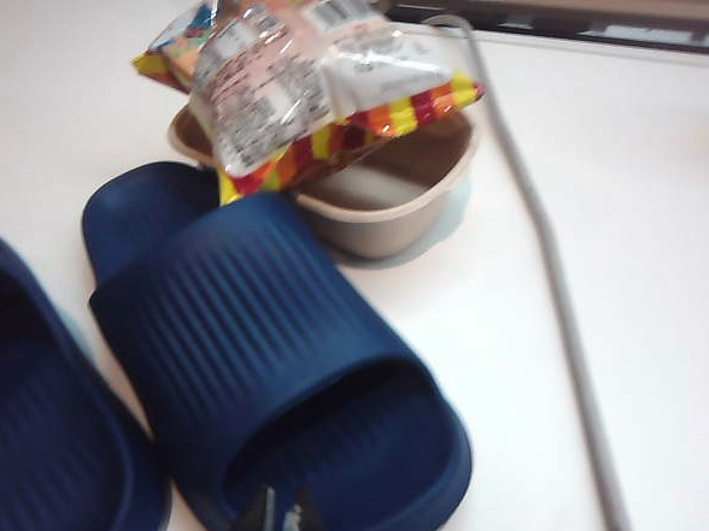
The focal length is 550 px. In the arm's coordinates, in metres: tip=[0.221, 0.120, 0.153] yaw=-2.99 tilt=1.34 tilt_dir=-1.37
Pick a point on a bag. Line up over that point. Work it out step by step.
Bag: pixel (288, 72)
Going straight down, the gripper lands: below the image
Gap right in the image ≈ -0.018 m
Gap up in the image ≈ 0.207 m
Image right, in the arm's axes = (cos(yaw), sin(yaw)) = (cos(-2.99), sin(-2.99)) = (-0.989, -0.151)
Image up, in the arm's axes = (-sin(yaw), cos(yaw)) = (0.151, -0.989)
Move = gap right × image right + gap up × image up = -0.018 × (-0.989, -0.151) + 0.207 × (0.151, -0.989) = (0.049, -0.202) m
Goal = tip + move = (0.221, 0.120) + (0.049, -0.202) = (0.270, -0.082) m
Length of the move = √(0.049² + (-0.202)²) = 0.208 m
Already lined up (within 0.02 m)? 0.208 ≥ 0.02, so no
